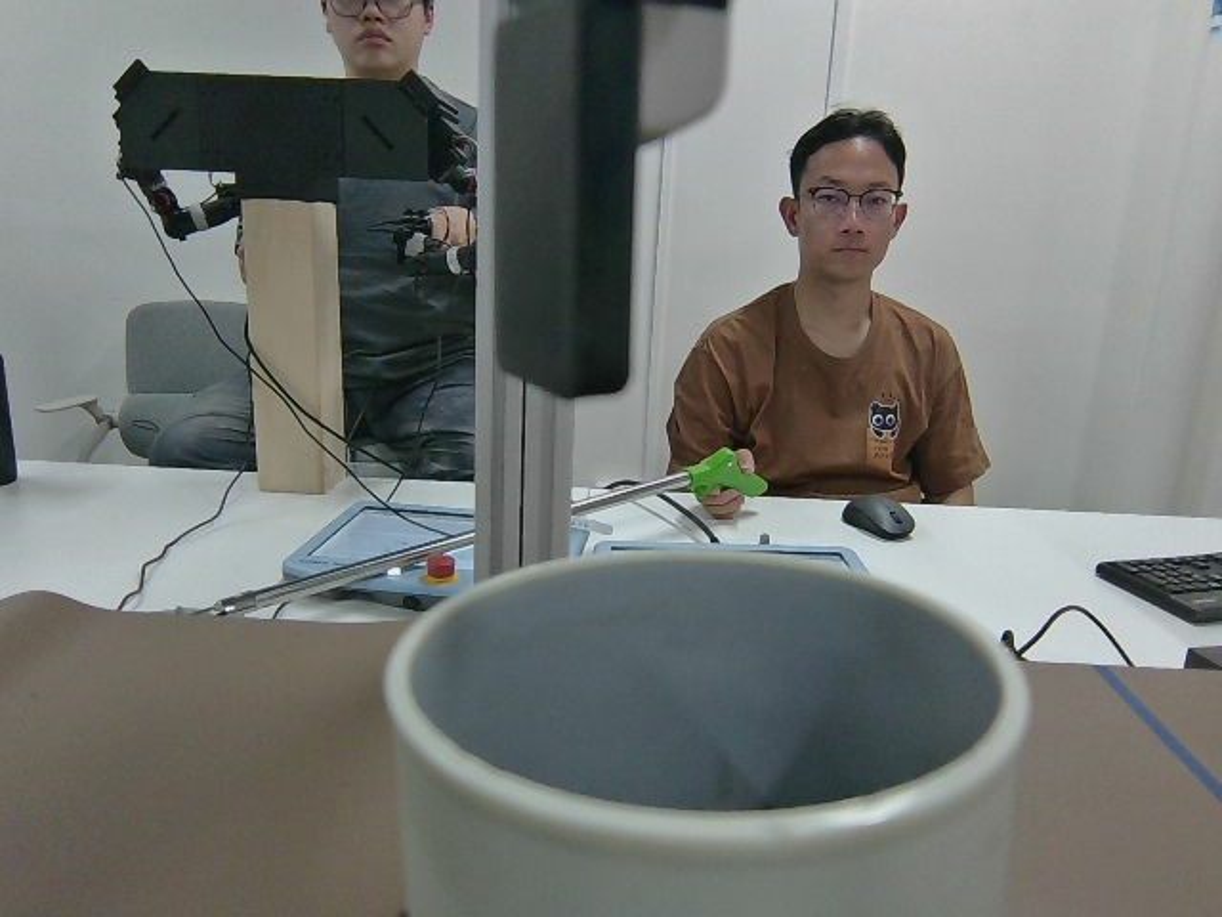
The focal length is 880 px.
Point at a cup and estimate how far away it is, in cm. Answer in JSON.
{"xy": [659, 734], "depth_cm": 15.4}
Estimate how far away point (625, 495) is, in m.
1.084
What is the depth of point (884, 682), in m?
0.146
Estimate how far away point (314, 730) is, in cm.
49.6
